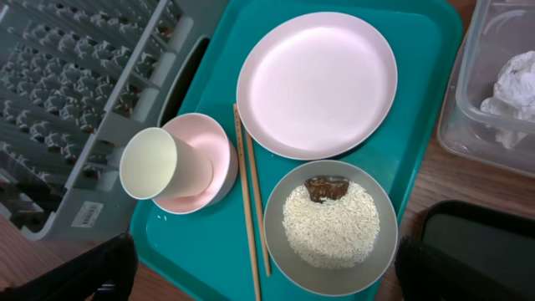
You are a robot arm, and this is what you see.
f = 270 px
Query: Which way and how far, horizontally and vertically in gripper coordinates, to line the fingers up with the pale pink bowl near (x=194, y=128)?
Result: Left 91 millimetres, then down 47 millimetres
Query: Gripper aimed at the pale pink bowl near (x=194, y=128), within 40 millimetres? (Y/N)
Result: N
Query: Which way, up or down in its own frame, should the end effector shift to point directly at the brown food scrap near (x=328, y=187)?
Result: Down
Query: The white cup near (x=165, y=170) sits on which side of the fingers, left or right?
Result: Left
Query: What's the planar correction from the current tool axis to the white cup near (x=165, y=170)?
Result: Left 101 millimetres, then down 62 millimetres
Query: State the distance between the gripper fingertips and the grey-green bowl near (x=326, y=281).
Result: Roughly 192 millimetres
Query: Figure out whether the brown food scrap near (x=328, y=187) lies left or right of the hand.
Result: Right
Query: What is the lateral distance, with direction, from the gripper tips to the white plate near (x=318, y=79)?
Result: Right 63 millimetres
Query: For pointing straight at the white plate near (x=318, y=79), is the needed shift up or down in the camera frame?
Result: Up
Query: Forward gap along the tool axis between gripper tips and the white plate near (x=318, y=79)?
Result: Roughly 263 millimetres
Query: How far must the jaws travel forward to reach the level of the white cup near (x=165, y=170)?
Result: Roughly 167 millimetres
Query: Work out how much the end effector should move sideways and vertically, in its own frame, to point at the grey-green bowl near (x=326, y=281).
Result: Right 57 millimetres, then down 148 millimetres
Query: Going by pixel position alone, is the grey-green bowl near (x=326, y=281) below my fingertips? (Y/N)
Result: Y
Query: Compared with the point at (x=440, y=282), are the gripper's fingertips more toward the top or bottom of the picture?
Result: Top
